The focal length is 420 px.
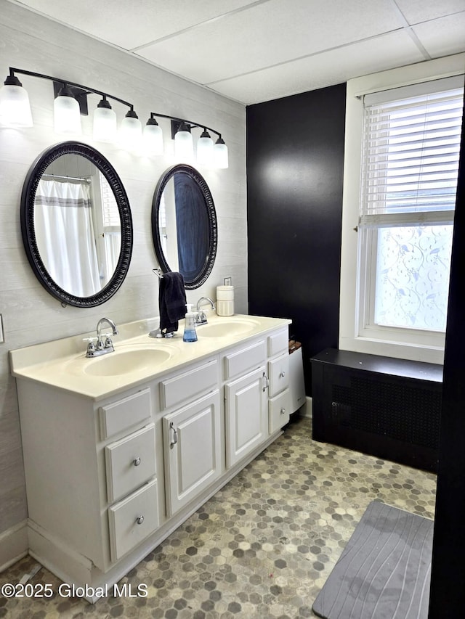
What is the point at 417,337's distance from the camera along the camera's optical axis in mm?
2660

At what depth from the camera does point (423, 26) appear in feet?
6.52

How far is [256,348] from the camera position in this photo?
244 cm

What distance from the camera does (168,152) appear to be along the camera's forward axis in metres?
2.49

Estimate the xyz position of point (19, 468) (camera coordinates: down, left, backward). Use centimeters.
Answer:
(70, 94, -184)

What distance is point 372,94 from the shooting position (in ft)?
8.48

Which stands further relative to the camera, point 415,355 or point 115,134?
point 415,355

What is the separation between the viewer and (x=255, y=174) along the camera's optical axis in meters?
3.15

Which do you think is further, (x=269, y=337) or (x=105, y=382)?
(x=269, y=337)

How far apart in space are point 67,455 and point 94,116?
1511mm

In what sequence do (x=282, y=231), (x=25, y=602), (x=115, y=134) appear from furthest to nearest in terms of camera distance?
1. (x=282, y=231)
2. (x=115, y=134)
3. (x=25, y=602)

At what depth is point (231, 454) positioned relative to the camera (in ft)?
7.45

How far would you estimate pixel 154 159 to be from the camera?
2.39 metres

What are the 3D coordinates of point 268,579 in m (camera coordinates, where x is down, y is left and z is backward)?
(1.09, -0.15, -1.68)

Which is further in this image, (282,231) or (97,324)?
(282,231)

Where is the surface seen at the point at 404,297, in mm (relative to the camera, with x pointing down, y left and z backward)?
(-80, -1110, -2689)

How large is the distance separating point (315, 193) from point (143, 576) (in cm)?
245

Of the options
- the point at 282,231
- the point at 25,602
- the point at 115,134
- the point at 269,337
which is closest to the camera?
the point at 25,602

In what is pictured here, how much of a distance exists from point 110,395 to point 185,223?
1.43 meters

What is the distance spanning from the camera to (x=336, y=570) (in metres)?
1.72

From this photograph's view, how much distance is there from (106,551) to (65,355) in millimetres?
857

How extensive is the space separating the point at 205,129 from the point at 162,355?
4.92ft

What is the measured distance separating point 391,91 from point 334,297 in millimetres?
1321
